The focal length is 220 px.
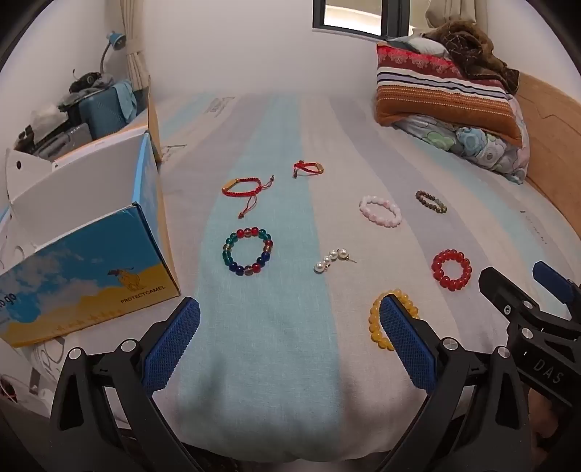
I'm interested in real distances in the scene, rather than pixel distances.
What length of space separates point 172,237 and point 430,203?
0.442m

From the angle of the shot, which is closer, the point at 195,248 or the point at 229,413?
the point at 229,413

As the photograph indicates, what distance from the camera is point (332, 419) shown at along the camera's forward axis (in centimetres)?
13.4

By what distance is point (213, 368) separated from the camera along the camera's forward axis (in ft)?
0.532

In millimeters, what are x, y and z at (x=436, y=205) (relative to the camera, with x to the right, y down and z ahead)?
(284, -64, 359)

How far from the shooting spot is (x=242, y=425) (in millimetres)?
128

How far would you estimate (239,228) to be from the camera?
287 mm

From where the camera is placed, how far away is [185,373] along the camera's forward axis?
0.155m

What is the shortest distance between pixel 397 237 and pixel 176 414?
0.331 metres

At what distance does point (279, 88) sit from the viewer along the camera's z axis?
40.30 inches

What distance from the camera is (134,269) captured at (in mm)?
161

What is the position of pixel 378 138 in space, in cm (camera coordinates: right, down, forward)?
(29.9, -33.6, 65.3)

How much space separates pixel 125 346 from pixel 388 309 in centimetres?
11.8

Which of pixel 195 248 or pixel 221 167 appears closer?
pixel 195 248

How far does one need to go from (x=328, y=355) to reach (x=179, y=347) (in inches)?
5.44

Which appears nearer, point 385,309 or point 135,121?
point 385,309

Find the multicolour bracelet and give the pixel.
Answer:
(248, 251)

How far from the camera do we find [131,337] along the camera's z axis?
0.170m
